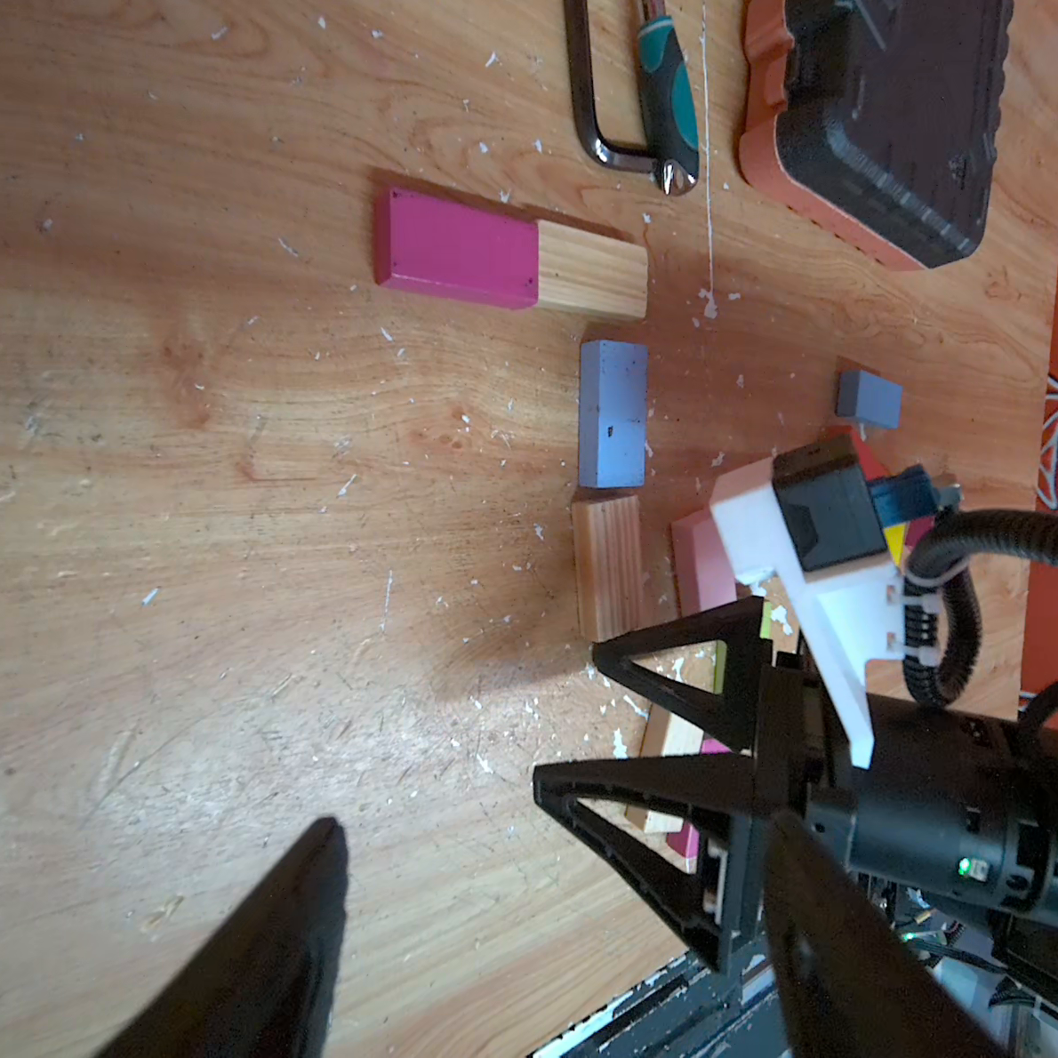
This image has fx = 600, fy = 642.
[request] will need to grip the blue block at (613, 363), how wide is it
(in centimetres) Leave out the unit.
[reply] 3.1
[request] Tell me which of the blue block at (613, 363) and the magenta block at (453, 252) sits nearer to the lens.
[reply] magenta block
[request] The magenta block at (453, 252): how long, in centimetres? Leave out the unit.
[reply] 6.1
